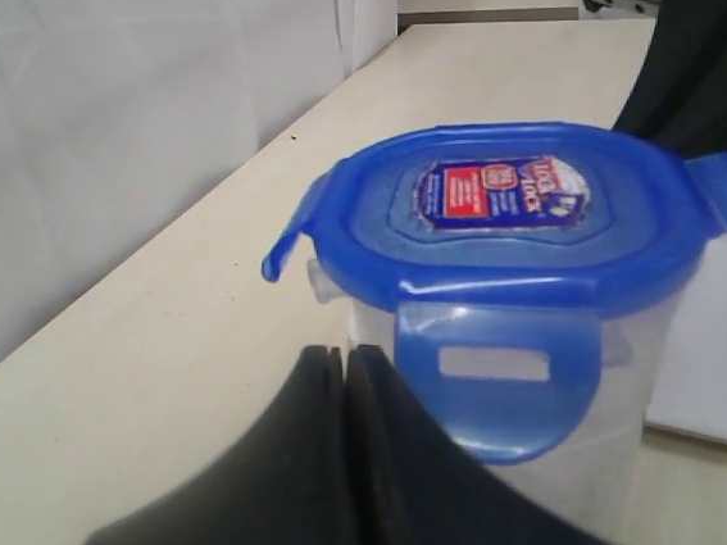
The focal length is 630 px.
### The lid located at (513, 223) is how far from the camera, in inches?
Maybe 5.3 in.

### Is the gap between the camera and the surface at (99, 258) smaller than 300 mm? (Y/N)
N

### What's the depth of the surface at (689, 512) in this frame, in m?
It's about 0.269 m away.

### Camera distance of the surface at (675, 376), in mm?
It's about 327 mm away.

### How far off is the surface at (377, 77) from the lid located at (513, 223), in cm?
Looks like 70.0 cm.

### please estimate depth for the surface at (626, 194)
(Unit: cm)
The depth is 14.0 cm.

